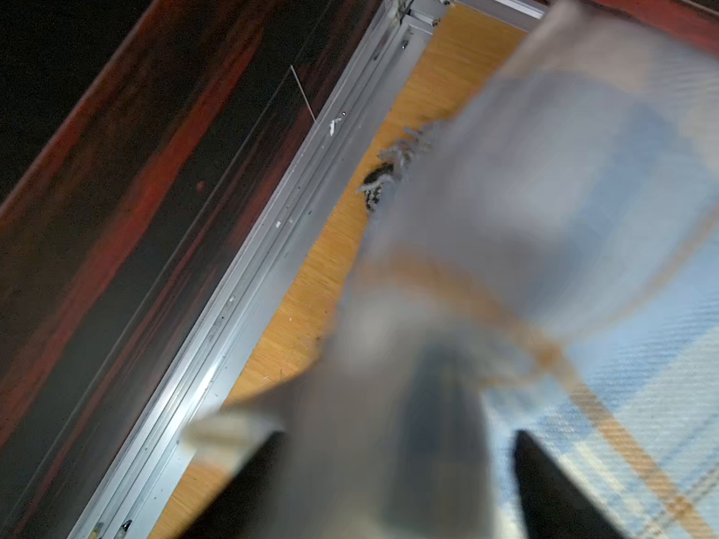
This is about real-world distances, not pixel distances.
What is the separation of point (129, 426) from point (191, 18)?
13.69 inches

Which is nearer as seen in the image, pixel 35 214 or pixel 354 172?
pixel 35 214

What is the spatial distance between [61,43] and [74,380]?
0.213 metres

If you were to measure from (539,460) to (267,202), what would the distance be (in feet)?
1.090

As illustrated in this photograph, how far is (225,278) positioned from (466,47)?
340 millimetres

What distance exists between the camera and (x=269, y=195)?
1.150ft

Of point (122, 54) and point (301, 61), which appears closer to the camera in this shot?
point (122, 54)

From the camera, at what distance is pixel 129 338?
278mm

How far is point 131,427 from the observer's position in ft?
1.113

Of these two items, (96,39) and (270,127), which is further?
(270,127)

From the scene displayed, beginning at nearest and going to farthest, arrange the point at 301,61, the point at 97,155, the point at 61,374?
the point at 97,155, the point at 61,374, the point at 301,61

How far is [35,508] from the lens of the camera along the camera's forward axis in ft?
0.913

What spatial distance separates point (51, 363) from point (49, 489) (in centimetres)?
13.3

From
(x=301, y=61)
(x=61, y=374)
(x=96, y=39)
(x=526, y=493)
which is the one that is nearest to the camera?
(x=526, y=493)

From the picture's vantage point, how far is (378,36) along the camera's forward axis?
0.356 m

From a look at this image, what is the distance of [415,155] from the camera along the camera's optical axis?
295 mm

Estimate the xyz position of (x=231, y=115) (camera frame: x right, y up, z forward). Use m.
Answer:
(-0.102, 0.117, 0.260)

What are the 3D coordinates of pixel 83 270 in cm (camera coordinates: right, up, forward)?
(-17.5, 0.0, 21.4)

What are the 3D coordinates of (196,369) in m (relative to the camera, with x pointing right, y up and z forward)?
(-0.165, -0.096, 0.335)

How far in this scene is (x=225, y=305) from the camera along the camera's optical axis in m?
0.341

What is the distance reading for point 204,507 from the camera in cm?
7.0

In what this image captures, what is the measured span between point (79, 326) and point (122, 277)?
0.039 meters

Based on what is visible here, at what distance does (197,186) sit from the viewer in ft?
0.864
